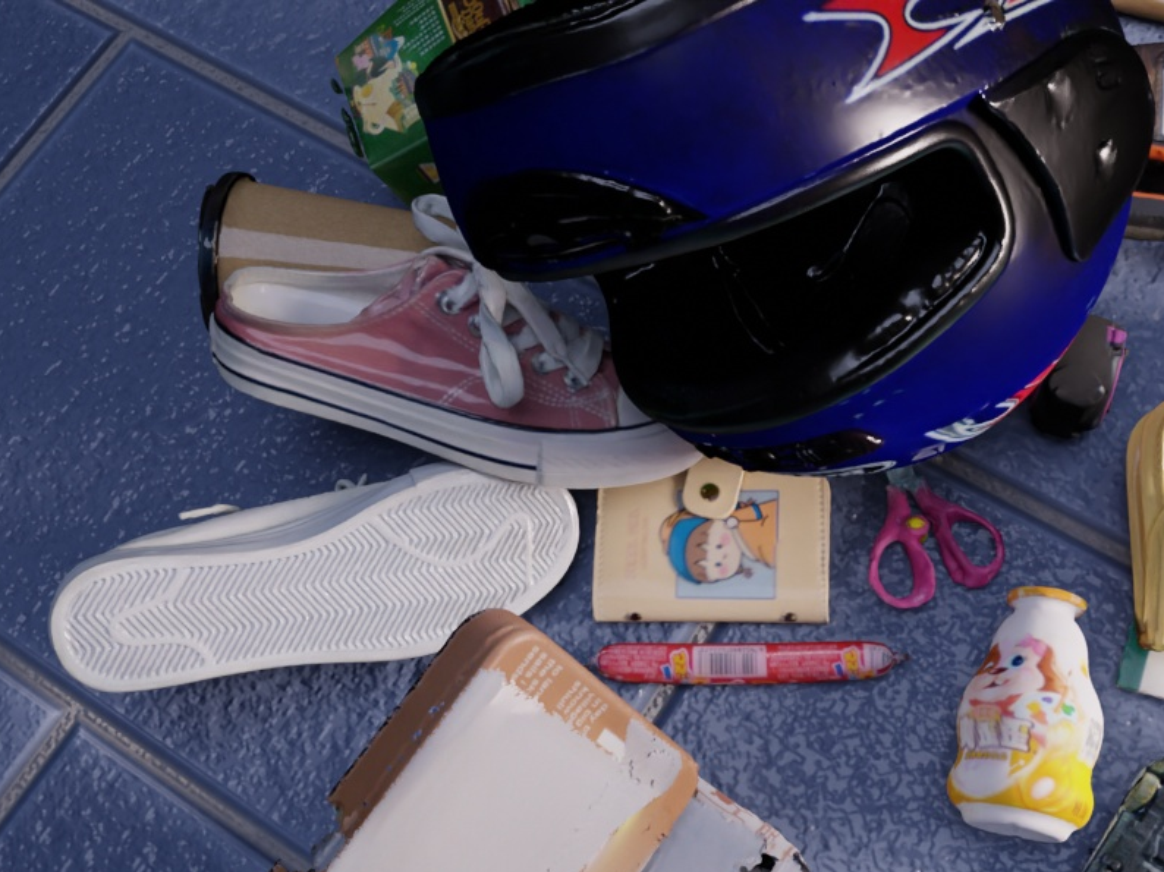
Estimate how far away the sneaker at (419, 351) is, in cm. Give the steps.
Edges: (201, 292), (701, 457)
True span parallel to the image plane ≈ 24.6 cm
Span in pixels = sqrt((701 - 201)^2 + (457 - 292)^2) = 527 px
Focal length ≈ 1350 px
Distance = focal length * true span / span in pixels = 1350 * 24.6 / 527 = 63.0 cm
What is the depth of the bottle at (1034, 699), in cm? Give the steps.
Edges: (1051, 587), (1013, 836)
True span parallel to the image plane ≈ 11.2 cm
Span in pixels = sqrt((1051 - 1013)^2 + (836 - 587)^2) = 252 px
Distance = focal length * true span / span in pixels = 1350 * 11.2 / 252 = 60.0 cm
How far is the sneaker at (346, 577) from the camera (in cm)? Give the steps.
Edges: (52, 650), (580, 523)
True span parallel to the image plane ≈ 26.3 cm
Span in pixels = sqrt((580 - 52)^2 + (650 - 523)^2) = 543 px
Distance = focal length * true span / span in pixels = 1350 * 26.3 / 543 = 65.4 cm
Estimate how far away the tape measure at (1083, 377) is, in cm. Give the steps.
Edges: (1122, 328), (1047, 434)
True span parallel to the image plane ≈ 6.3 cm
Span in pixels = sqrt((1122 - 1047)^2 + (434 - 328)^2) = 130 px
Distance = focal length * true span / span in pixels = 1350 * 6.3 / 130 = 65.4 cm
